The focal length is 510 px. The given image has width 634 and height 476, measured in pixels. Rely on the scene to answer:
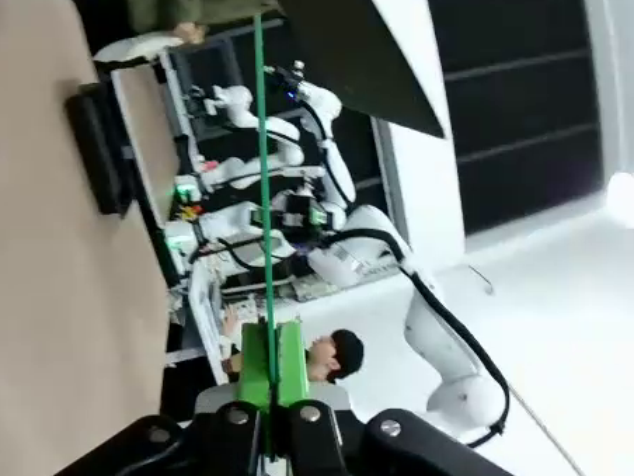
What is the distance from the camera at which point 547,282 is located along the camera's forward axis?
15.180ft

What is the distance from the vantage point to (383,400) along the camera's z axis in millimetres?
3810

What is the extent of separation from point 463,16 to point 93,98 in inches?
193.56

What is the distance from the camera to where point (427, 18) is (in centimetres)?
450.0

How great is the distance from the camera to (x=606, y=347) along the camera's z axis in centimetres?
363.9

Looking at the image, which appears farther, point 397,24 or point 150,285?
point 397,24

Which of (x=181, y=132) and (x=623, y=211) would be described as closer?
(x=623, y=211)

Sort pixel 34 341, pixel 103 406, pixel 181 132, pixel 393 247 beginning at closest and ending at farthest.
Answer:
pixel 34 341 → pixel 103 406 → pixel 393 247 → pixel 181 132

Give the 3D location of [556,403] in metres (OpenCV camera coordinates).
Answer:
(1.750, 1.207, 3.298)

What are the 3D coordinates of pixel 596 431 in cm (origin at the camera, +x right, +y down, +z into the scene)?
(194.0, 133.7, 296.7)

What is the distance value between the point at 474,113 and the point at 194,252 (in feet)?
13.251

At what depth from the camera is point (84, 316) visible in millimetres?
488

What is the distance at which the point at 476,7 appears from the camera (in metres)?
4.742

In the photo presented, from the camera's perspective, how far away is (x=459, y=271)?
5.206 m

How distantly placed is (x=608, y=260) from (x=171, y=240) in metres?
4.545

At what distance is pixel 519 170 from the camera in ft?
17.945

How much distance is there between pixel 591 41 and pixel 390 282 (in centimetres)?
377.2

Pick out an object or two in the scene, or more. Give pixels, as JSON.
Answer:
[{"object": "PCB", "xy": [261, 180]}]
